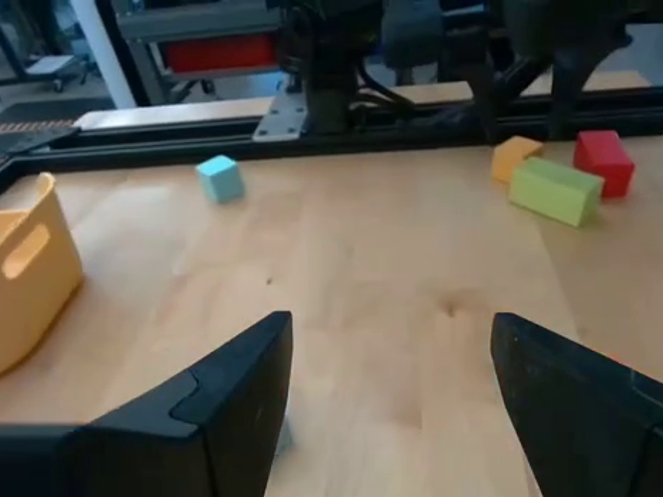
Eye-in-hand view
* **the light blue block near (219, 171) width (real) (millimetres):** 33
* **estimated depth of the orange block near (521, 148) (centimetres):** 38.7
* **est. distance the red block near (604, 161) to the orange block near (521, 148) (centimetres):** 6.4
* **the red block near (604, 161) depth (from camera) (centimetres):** 36.1
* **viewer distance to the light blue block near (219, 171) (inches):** 16.3
